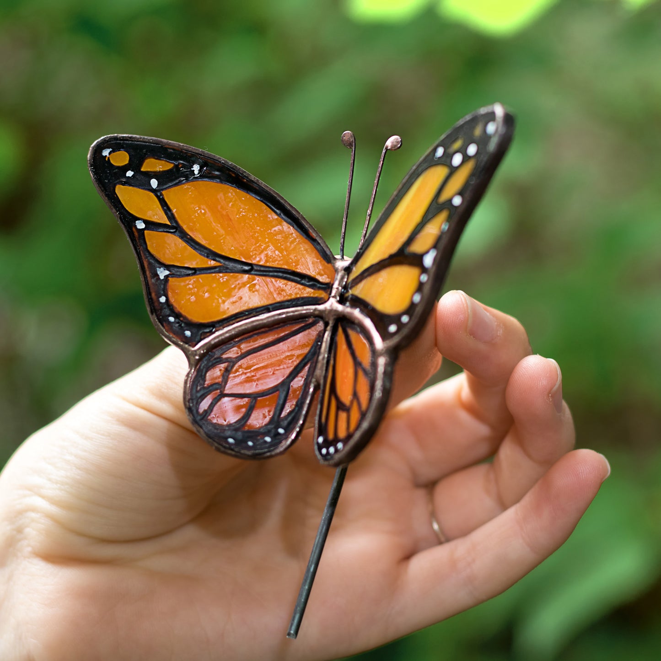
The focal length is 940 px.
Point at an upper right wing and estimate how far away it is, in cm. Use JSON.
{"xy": [425, 226], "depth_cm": 19.9}
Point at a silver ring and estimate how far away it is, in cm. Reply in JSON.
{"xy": [434, 518], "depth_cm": 29.4}
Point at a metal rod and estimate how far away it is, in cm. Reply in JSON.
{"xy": [316, 552], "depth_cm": 21.9}
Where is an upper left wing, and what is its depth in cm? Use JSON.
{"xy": [207, 237], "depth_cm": 23.3}
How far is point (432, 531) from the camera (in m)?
0.293
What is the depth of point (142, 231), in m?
0.233
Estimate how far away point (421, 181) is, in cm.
20.5
